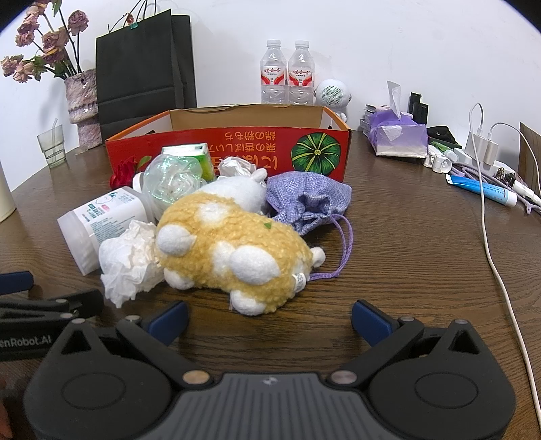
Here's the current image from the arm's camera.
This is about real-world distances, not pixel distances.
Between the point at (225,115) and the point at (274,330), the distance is four hundred forty-seven millimetres.
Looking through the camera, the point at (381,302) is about one hundred sixty-one millimetres away.
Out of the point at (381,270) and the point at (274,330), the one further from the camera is the point at (381,270).
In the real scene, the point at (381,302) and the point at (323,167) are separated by one hundred eighty-five millimetres, point to point.
